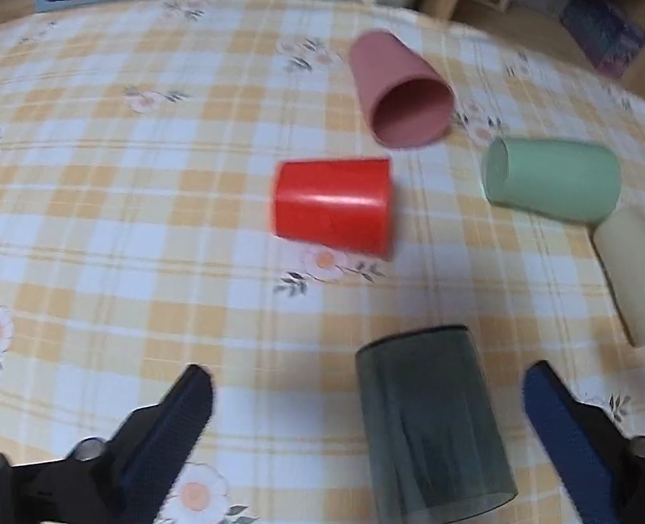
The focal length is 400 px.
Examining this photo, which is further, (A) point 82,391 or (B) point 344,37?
(B) point 344,37

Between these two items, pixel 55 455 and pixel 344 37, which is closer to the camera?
pixel 55 455

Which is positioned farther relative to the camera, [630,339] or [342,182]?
[630,339]

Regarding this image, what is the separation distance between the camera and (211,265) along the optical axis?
0.817 feet

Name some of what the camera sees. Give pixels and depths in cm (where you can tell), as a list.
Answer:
- red cup (334, 206): 22.1 cm
- dark smoky cup (430, 425): 15.8 cm
- checked tablecloth (106, 210): 25.7 cm
- pink cup (400, 91)
- green cup (553, 181): 26.2 cm

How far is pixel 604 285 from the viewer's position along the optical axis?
0.281 metres

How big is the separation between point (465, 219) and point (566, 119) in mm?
245

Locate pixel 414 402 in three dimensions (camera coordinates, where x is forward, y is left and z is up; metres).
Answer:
(0.165, -0.039, -0.061)

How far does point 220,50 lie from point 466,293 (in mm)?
327

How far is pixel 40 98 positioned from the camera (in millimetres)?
306

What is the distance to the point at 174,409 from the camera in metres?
0.094

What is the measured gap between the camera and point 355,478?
19.8 centimetres

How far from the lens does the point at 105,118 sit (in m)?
0.299

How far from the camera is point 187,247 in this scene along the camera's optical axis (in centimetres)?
25.3

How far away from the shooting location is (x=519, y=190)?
270 mm

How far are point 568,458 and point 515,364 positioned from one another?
17.9 cm

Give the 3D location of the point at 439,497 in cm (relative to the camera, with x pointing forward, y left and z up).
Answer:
(14.2, -4.6, -9.9)
